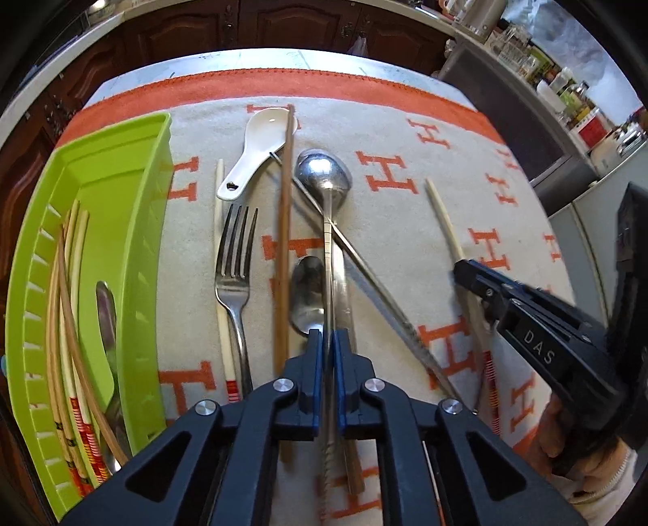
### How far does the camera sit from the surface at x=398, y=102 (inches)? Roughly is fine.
Roughly 10 in from the viewpoint.

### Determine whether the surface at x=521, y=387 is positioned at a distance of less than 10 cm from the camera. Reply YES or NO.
NO

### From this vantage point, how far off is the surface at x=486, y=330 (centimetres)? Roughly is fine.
16 cm from the camera.

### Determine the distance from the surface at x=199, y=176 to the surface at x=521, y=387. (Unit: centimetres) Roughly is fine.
Approximately 33 cm.

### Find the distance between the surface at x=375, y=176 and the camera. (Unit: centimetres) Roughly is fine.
I'd estimate 19 cm.

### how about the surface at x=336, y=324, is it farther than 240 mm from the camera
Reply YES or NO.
NO

